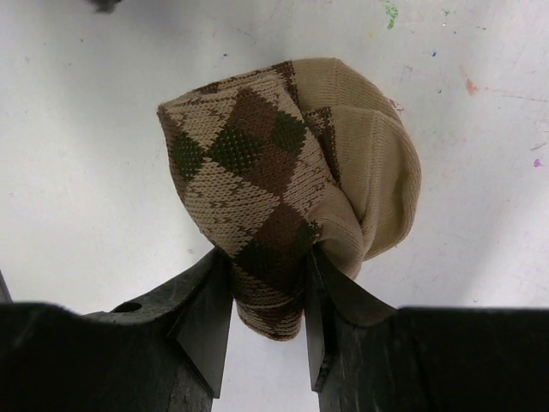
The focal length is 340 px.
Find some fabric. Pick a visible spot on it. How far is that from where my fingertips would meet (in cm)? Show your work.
Where the fingertips would meet: at (269, 246), depth ≈ 14.9 cm
Fabric: at (292, 154), depth ≈ 10.7 cm
Forward = object depth - fingertip depth = 10.7 - 14.9 = -4.2 cm
Right of the fingertips ≈ 0.9 cm
Down from the fingertips ≈ -3.4 cm
Distance = √(forward² + right² + down²) = √((-4.2)² + 0.9² + (-3.4)²) = 5.5 cm
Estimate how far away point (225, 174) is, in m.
0.102
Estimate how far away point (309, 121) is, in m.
0.124
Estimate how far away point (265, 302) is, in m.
0.123
